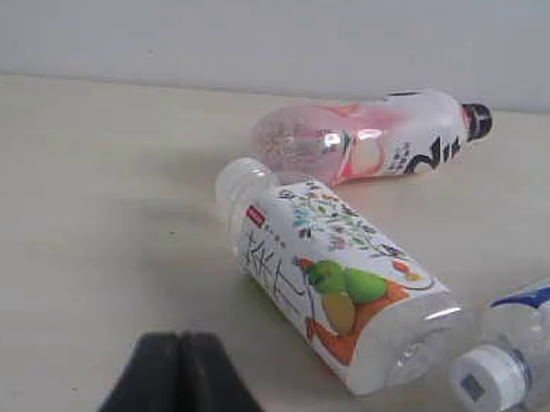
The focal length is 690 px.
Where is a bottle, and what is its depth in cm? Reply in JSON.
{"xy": [373, 314], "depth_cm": 33.0}
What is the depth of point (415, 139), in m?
0.516
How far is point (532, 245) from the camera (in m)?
0.480
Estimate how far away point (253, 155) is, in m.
0.570
